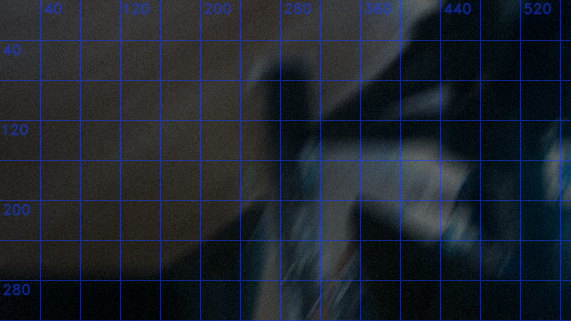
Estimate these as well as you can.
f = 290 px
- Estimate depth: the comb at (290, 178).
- ~12.9 centimetres.
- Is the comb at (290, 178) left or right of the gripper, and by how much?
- 0.9 centimetres to the left.
